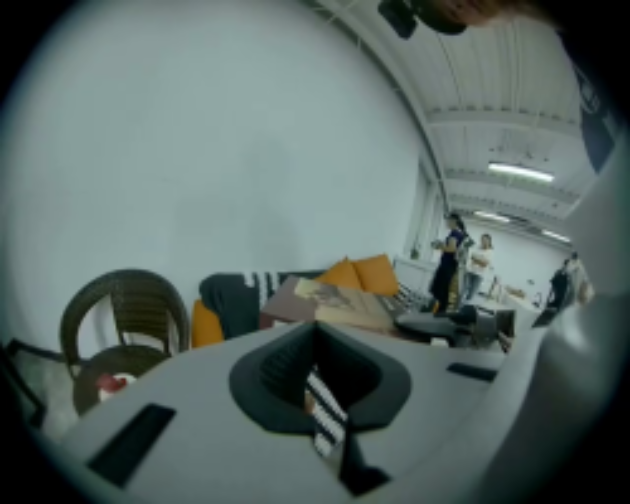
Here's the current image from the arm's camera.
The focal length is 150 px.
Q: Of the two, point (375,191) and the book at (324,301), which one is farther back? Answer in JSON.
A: {"value": "point (375,191)"}
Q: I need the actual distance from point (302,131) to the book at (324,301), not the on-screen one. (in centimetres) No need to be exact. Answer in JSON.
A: {"value_cm": 88}
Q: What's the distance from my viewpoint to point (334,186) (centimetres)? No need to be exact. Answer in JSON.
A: {"value_cm": 94}
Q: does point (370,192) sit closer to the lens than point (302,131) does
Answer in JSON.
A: {"value": false}
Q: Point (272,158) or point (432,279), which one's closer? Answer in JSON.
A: {"value": "point (272,158)"}
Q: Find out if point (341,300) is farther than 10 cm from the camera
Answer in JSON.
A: {"value": true}
